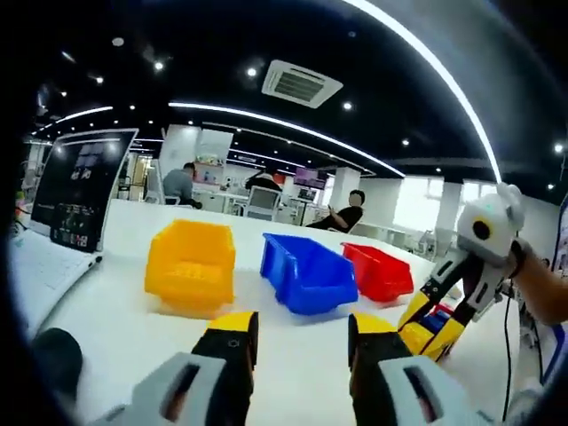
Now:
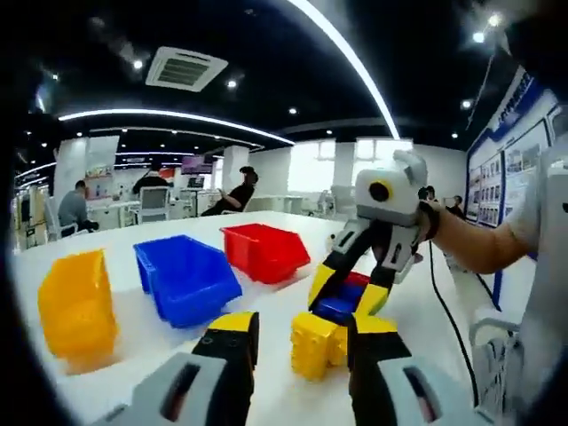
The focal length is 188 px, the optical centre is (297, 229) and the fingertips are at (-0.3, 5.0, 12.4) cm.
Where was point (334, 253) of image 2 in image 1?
[431, 280]
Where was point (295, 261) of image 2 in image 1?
[402, 288]
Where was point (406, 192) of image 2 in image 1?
[503, 233]
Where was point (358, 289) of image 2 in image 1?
[441, 322]
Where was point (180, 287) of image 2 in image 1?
[305, 280]
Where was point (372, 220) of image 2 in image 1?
[469, 252]
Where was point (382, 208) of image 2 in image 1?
[481, 245]
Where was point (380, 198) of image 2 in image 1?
[481, 236]
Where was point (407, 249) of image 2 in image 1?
[491, 292]
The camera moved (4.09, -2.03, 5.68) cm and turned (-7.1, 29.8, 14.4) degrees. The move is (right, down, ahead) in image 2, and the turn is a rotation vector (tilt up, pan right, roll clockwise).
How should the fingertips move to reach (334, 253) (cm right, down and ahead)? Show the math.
In image 1: (431, 280)
Lens distortion: too large to triangulate
Estimated depth ~ 20.5 cm
Right of the camera = (x - centre x) * depth / focal length = (334 - 297) * 20.5 / 188 = 4.0 cm
Down from the camera = (y - centre y) * depth / focal length = (253 - 229) * 20.5 / 188 = 2.6 cm
Offset = (right, down, depth) - fingertips = (4.0, 2.6, 20.5) - (-0.3, 5.0, 12.4) = (4.3, -2.4, 8.1) cm
Between the fingers? no
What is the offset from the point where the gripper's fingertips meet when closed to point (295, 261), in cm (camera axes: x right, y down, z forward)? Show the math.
In image 1: (402, 288)
Lens distortion: too large to triangulate
Estimated depth ~ 35.3 cm
Right of the camera ~ -0.2 cm
Down from the camera ~ 6.0 cm
Offset = (right, down, depth) - fingertips = (-0.2, 6.0, 35.3) - (-0.3, 5.0, 12.4) = (0.1, 1.0, 22.9) cm
Between the fingers? no
